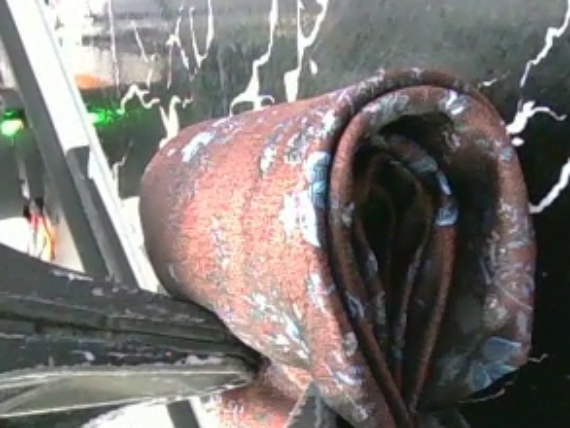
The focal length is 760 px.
Tell me the distance from the viewpoint to the spot at pixel [141, 18].
A) 26.4 cm
B) 15.5 cm
C) 44.9 cm
A)
Tell me the distance from the viewpoint to the spot at pixel [22, 166].
A) 40.1 cm
B) 11.8 cm
C) 21.7 cm
D) 6.4 cm
A)
Tell me the distance from the viewpoint to the spot at pixel [351, 323].
A) 6.3 cm
B) 3.9 cm
C) 10.3 cm
D) 2.4 cm
C)
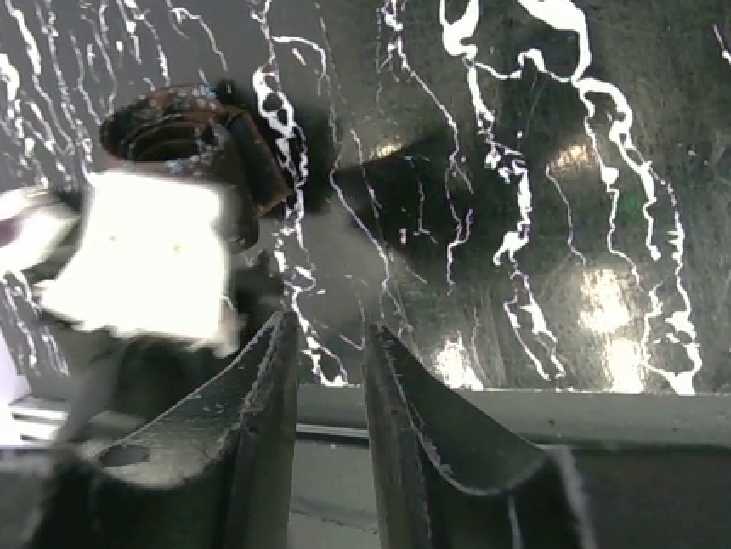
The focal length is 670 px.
Tell me the distance from the viewpoint to the spot at pixel [691, 395].
A) 50.0 cm
B) 30.0 cm
B)
Tell me the distance from the viewpoint to the spot at pixel [549, 361].
A) 33.4 cm
B) 16.7 cm
C) 133.2 cm
D) 66.7 cm
A)
Tell me the distance from the viewpoint to the spot at pixel [645, 230].
A) 10.2 cm
B) 28.4 cm
C) 14.4 cm
D) 20.2 cm
B)
